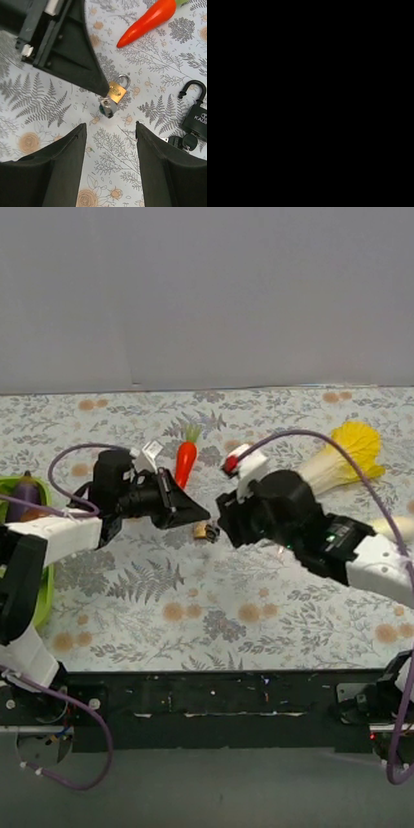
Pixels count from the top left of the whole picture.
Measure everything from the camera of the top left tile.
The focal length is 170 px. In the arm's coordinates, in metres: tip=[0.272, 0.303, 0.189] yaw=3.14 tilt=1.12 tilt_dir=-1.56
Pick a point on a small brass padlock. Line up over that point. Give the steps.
Small brass padlock: pixel (117, 90)
Where the gripper would land: (116, 138)
Error right in the picture ~ 0.003 m
Error up in the picture ~ 0.088 m
Picture right, in the arm's axes = (cos(yaw), sin(yaw)) = (cos(3.14), sin(3.14)) = (-1.000, 0.002)
Picture up, in the arm's axes = (-sin(yaw), cos(yaw)) = (-0.002, -1.000)
Move = error right * picture right + error up * picture up = 0.003 * (-1.000, 0.002) + 0.088 * (-0.002, -1.000) = (-0.003, -0.088) m
Goal = tip + move = (0.272, 0.303) + (-0.003, -0.088) = (0.269, 0.215) m
Length of the move = sqrt((-0.003)**2 + (-0.088)**2) = 0.088 m
Lined up before moving (within 0.02 m)? 0.088 >= 0.02, so no
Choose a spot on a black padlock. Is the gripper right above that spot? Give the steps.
Black padlock: pixel (199, 121)
Where the gripper would land: (116, 138)
Error right in the picture ~ 0.148 m
Error up in the picture ~ 0.028 m
Picture right, in the arm's axes = (cos(yaw), sin(yaw)) = (cos(3.14), sin(3.14)) = (-1.000, 0.002)
Picture up, in the arm's axes = (-sin(yaw), cos(yaw)) = (-0.002, -1.000)
Move = error right * picture right + error up * picture up = 0.148 * (-1.000, 0.002) + 0.028 * (-0.002, -1.000) = (-0.148, -0.028) m
Goal = tip + move = (0.272, 0.303) + (-0.148, -0.028) = (0.124, 0.275) m
Length of the move = sqrt((-0.148)**2 + (-0.028)**2) = 0.151 m
Lined up (within 0.02 m)? 0.151 >= 0.02, so no
